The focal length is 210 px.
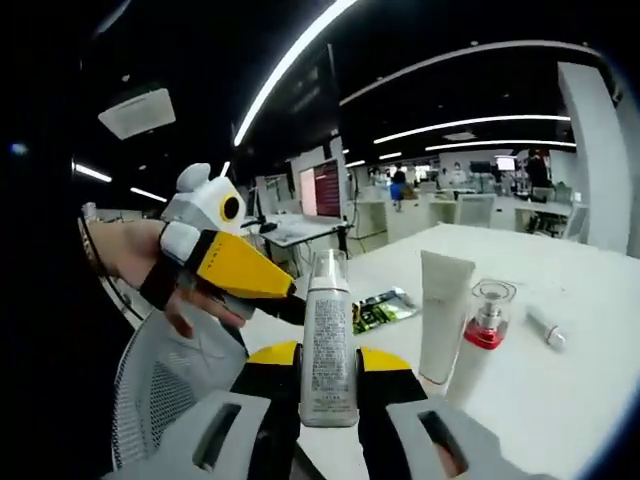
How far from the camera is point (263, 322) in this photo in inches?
17.77

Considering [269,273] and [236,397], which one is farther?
[269,273]

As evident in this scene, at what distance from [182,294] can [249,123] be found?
398.4 cm

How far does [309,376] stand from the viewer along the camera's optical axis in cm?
8.9

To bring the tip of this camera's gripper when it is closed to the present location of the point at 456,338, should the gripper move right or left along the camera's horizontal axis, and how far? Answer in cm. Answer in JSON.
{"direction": "right", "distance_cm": 11.0}

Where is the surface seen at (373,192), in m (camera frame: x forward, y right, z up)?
(3.614, 0.728, 1.014)

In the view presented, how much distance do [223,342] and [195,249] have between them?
29.1 cm

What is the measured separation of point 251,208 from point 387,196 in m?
2.42

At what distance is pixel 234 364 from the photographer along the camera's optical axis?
0.31 m

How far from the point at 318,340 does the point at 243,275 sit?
5.5cm

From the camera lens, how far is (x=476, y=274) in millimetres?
495

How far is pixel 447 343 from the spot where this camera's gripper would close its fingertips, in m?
0.12

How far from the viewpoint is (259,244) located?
1.84m

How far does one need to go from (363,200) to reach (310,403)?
3.83 m

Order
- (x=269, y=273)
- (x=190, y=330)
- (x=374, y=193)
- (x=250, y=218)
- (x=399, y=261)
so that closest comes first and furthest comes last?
(x=269, y=273) → (x=190, y=330) → (x=399, y=261) → (x=250, y=218) → (x=374, y=193)

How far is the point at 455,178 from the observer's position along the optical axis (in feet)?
15.32

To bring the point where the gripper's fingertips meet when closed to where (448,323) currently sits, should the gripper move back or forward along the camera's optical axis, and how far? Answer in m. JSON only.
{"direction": "forward", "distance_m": 0.046}

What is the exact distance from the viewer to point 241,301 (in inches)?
7.28

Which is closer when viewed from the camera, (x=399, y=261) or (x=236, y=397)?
(x=236, y=397)

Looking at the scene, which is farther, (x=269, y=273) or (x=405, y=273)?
(x=405, y=273)

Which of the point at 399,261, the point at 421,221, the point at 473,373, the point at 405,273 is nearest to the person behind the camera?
the point at 473,373

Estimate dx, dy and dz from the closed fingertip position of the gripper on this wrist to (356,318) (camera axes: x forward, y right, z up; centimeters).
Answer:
(29.0, 3.8, -8.7)

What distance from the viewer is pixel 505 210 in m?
1.71

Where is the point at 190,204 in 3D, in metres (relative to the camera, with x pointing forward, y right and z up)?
(0.146, -0.120, 0.038)

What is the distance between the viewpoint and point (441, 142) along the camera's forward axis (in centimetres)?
479.2

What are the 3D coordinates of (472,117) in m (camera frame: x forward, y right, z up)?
(3.412, 3.291, 3.109)

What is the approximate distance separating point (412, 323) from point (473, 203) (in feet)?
5.58
